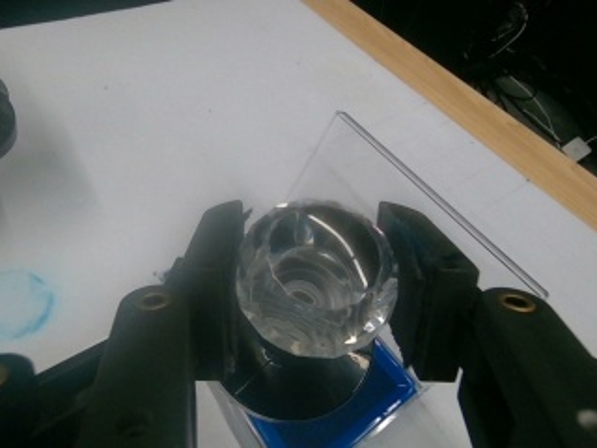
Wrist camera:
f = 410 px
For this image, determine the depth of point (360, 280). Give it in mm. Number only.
87
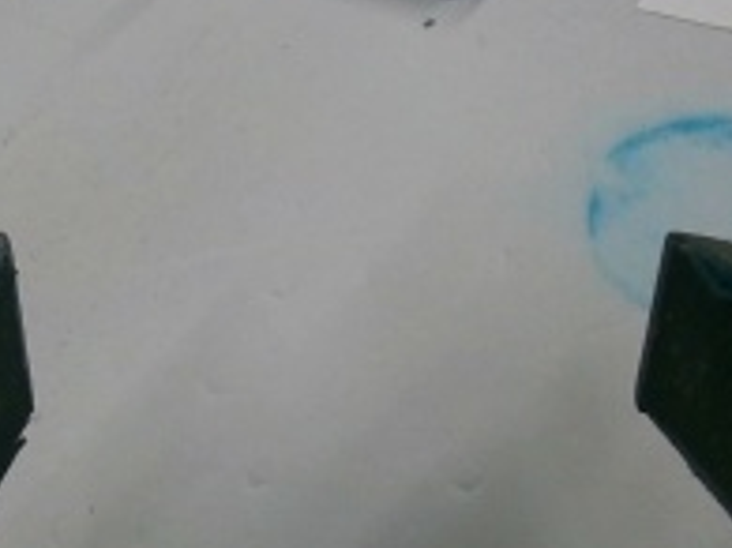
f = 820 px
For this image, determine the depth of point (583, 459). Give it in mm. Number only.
135
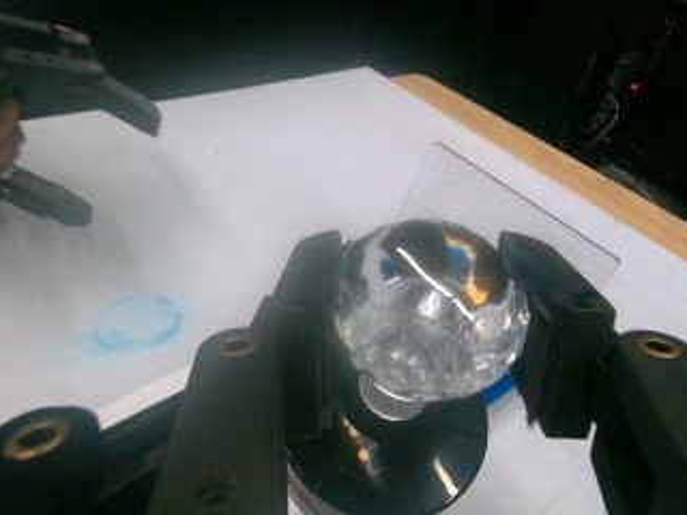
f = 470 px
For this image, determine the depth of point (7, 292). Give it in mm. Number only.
308
